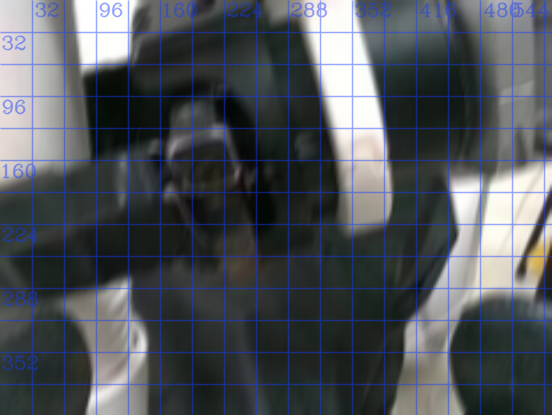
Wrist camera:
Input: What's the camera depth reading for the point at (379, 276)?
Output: 11.7 inches
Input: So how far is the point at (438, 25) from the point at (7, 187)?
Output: 3.7 inches
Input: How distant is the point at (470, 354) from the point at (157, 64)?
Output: 3.3 inches
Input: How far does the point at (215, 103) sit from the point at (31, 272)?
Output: 1.9 inches
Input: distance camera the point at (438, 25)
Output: 6.0 inches
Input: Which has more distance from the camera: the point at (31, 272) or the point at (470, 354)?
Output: the point at (31, 272)
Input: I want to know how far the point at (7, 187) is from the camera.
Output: 5.6 inches
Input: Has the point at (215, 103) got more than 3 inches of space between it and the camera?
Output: yes
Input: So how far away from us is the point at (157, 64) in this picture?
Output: 5.7 inches
